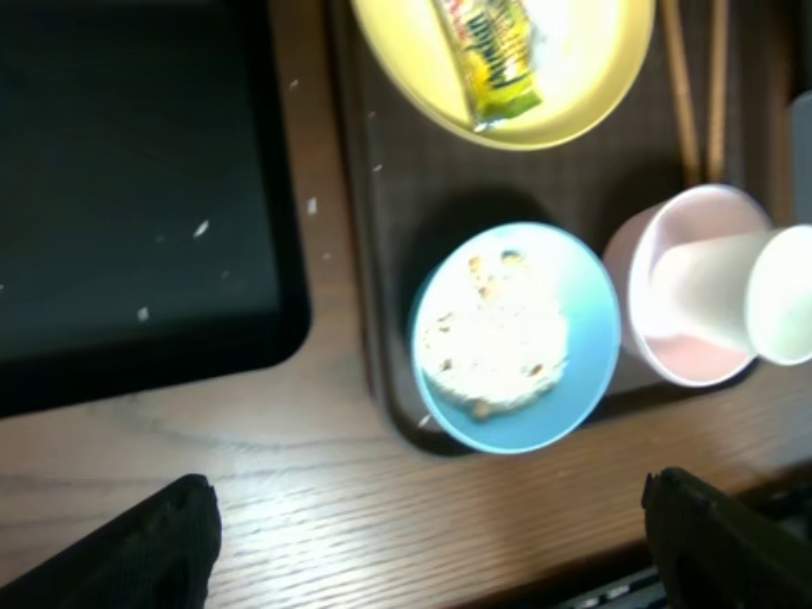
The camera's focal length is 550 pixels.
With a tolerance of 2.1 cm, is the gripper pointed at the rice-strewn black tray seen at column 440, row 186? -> Yes
